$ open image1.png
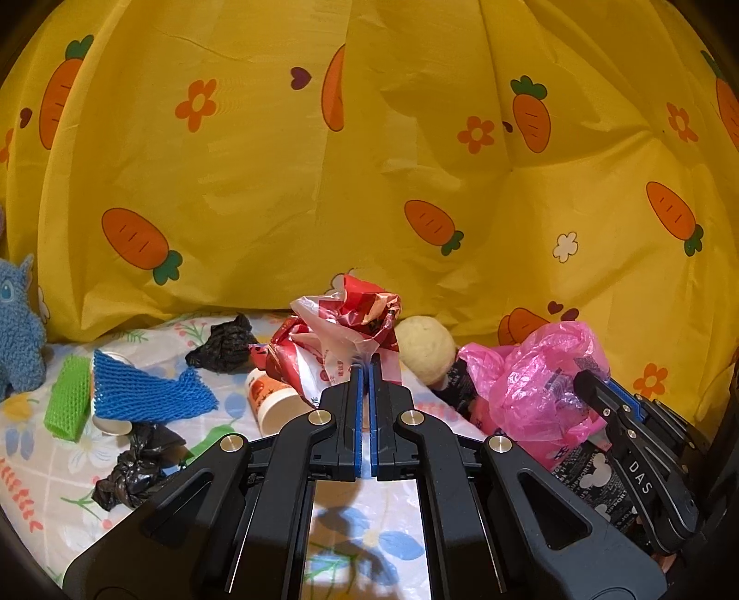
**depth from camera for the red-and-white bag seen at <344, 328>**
128 mm, roughly.

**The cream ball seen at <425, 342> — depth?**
Somewhere near 517 mm.

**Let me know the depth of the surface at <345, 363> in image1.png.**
131 mm from the camera.

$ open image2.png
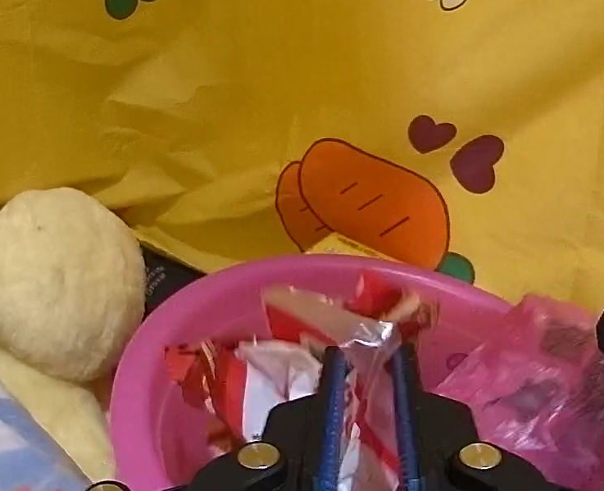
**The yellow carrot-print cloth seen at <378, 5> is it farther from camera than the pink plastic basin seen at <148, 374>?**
yes

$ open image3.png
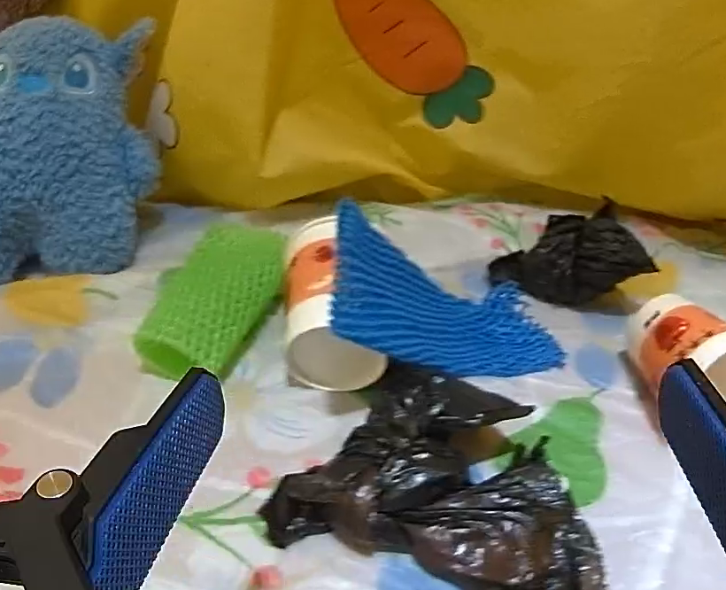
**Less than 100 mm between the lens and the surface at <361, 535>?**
no

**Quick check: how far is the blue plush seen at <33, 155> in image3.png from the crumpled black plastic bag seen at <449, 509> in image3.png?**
About 329 mm apart.

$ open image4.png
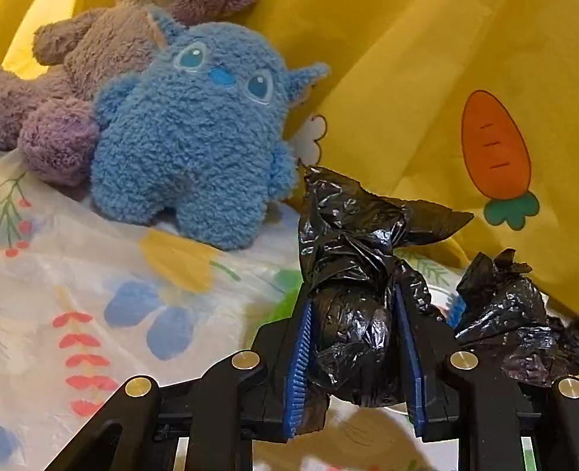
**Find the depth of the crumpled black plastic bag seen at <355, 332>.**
Estimated at 101 mm.

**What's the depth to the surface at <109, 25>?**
About 339 mm.

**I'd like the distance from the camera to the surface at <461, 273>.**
395 mm or so.

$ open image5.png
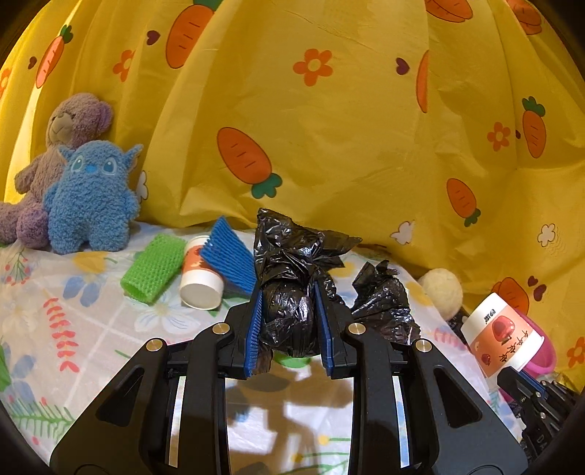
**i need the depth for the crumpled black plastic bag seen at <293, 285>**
The camera is 111 mm from the crumpled black plastic bag seen at <293, 285>.

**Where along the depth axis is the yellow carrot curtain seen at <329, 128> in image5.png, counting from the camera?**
358 mm.

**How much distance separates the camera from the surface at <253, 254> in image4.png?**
321 mm from the camera.

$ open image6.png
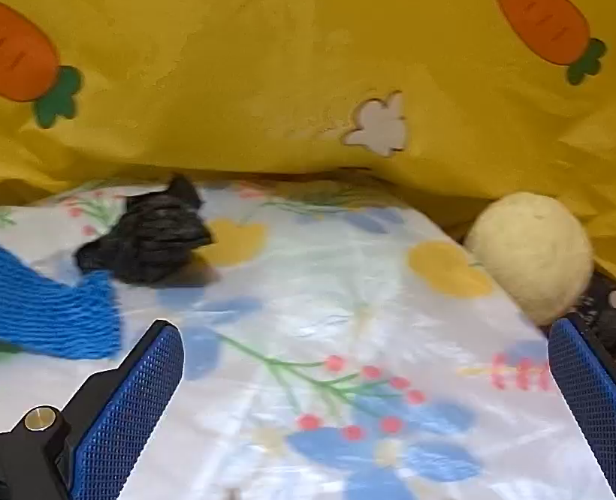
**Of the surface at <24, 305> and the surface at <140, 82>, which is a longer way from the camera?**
The surface at <140, 82> sits farther back.

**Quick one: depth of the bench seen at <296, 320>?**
I'd say 316 mm.

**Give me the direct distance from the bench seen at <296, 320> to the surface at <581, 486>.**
roughly 216 mm

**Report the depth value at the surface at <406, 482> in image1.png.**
I'd estimate 257 mm.

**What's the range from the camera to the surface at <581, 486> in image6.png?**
Maybe 205 mm.

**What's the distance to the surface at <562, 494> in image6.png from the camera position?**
Depth: 202 mm.

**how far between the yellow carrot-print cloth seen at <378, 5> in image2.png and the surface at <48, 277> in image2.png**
My estimate is 312 mm.

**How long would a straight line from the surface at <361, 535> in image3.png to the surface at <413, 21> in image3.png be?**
roughly 382 mm

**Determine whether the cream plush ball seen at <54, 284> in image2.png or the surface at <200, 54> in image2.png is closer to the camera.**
Looks like the cream plush ball seen at <54, 284> in image2.png.

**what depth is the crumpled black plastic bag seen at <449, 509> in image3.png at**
The crumpled black plastic bag seen at <449, 509> in image3.png sits about 202 mm away.

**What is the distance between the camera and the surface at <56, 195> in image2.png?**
I'd say 331 mm.

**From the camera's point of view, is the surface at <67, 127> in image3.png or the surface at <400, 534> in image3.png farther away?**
The surface at <67, 127> in image3.png is the farther one.

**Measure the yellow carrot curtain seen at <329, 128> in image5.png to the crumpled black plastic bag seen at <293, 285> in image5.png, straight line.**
About 332 mm.

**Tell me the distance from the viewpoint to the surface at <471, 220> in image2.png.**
401 mm or so.

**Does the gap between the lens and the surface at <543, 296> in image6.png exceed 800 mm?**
no

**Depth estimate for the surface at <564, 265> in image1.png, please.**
Its depth is about 477 mm.

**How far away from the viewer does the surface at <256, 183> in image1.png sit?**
I'd estimate 332 mm.

